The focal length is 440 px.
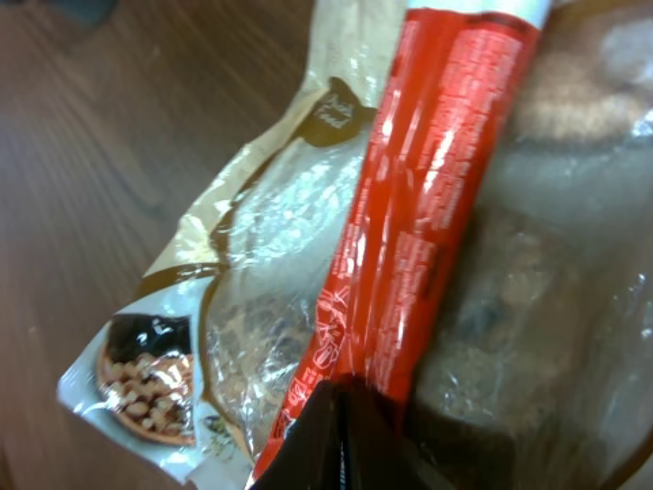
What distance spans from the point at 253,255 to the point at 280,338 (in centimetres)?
2.6

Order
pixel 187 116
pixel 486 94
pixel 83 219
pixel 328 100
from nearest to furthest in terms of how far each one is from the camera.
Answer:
pixel 486 94
pixel 328 100
pixel 187 116
pixel 83 219

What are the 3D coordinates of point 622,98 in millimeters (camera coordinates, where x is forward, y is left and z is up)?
(92, -64, 32)

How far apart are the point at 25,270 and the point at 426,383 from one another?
26.6 cm

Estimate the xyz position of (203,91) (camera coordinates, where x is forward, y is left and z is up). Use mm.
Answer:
(190, 52, 65)

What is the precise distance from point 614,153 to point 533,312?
1.52 inches

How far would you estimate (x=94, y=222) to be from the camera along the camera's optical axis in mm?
231

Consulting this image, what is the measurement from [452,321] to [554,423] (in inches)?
1.20

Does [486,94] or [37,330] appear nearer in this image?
[486,94]

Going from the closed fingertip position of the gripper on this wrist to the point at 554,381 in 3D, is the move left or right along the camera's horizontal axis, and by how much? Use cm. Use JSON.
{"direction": "right", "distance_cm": 4.6}

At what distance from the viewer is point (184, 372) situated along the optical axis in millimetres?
133

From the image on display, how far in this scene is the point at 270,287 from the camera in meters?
0.126

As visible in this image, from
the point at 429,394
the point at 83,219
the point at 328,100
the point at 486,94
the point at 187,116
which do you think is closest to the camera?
the point at 486,94

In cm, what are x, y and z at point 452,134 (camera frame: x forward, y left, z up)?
(8.2, -2.4, 2.1)

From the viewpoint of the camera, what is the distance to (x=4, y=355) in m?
0.276

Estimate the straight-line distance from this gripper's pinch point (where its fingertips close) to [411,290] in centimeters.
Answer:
2.9

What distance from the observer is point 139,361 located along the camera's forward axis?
5.45 inches

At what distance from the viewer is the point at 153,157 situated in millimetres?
206

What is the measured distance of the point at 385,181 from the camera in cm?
8.9

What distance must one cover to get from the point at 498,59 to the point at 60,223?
0.252 m

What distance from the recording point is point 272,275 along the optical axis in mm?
126

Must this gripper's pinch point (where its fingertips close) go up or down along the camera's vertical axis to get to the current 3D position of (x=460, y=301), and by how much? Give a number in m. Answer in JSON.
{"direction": "up", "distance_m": 0.021}

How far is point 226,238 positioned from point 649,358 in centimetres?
11.0

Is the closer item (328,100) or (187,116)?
(328,100)

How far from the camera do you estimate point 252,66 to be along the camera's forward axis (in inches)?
6.83

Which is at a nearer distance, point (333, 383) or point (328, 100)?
point (333, 383)

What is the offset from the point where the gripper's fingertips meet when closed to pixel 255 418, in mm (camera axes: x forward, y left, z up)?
(26, 23, -12)
